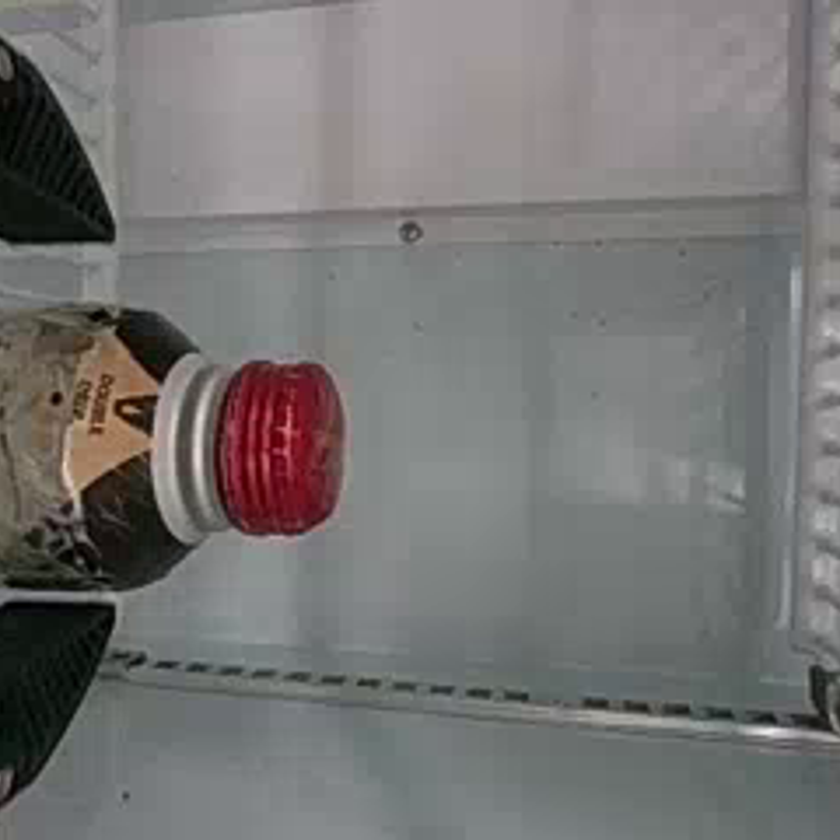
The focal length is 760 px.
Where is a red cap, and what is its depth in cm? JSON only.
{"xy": [281, 432], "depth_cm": 15.1}
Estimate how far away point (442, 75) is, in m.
0.301
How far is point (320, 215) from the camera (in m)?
0.315
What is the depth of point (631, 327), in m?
0.294
